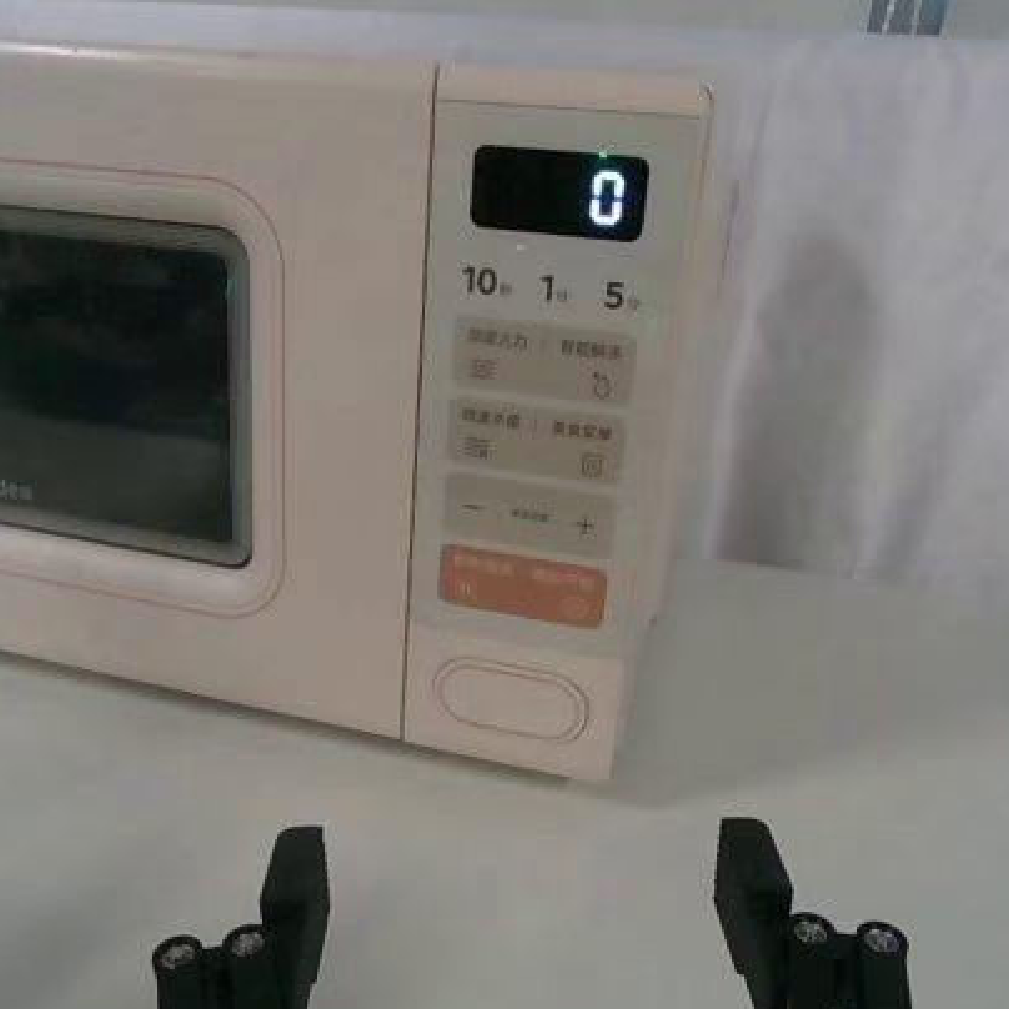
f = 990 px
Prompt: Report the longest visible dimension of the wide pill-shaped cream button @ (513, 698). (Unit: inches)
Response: The length of the wide pill-shaped cream button @ (513, 698) is about 2.3 in.

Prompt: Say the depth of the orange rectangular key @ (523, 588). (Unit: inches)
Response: Seen from the camera, the orange rectangular key @ (523, 588) lies at a depth of 13.4 in.

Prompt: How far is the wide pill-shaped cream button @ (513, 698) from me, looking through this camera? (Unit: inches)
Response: The wide pill-shaped cream button @ (513, 698) sits 14.1 in from the camera.

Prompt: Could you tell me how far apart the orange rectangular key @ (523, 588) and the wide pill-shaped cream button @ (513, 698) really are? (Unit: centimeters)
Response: In the real scene, the orange rectangular key @ (523, 588) and the wide pill-shaped cream button @ (513, 698) are separated by 4.4 cm, point to point.

